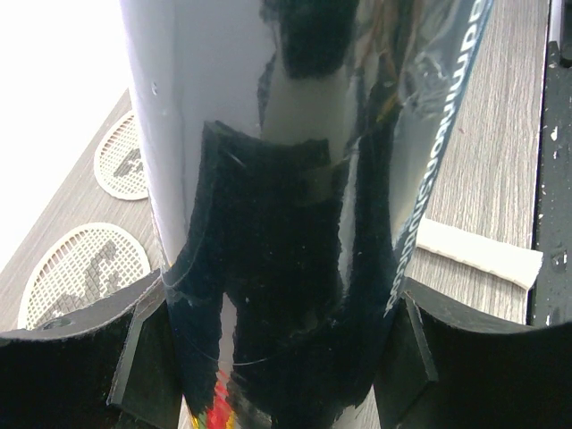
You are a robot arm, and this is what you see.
I need to know which is nearer the camera, the surface at (440, 301) or the surface at (93, 295). Tell me briefly. Answer: The surface at (440, 301), I think.
What's the depth of the surface at (46, 268) in this frame? Answer in cm. Roughly is fine. Tell me briefly. Answer: The camera is 51 centimetres from the surface at (46, 268).
Is the surface at (343, 292) nearer than 6 centimetres to the camera or not? Reply YES or NO. Answer: NO
Give me the range from the camera to the surface at (523, 254). Answer in cm. Roughly is fine. Tell me briefly. Answer: Roughly 27 centimetres.
